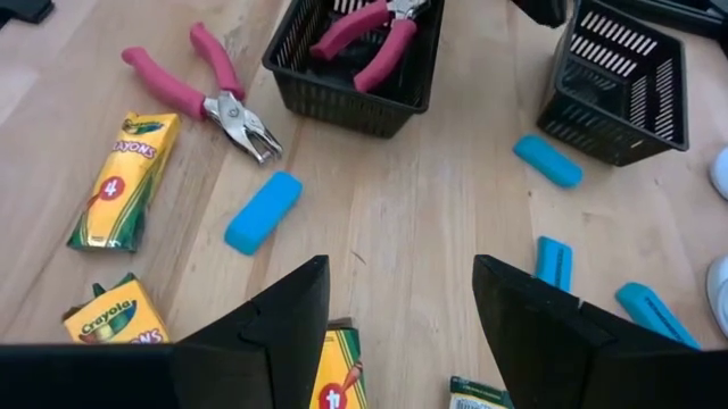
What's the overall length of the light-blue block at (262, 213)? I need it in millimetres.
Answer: It's about 60 millimetres long.
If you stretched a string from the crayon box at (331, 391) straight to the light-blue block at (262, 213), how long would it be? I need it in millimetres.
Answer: Around 112 millimetres.
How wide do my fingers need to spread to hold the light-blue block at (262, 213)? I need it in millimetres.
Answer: The light-blue block at (262, 213): about 24 millimetres.
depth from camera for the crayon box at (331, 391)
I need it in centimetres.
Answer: Close to 19.1 centimetres.
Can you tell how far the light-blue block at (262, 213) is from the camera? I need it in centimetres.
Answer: Depth: 23.4 centimetres.
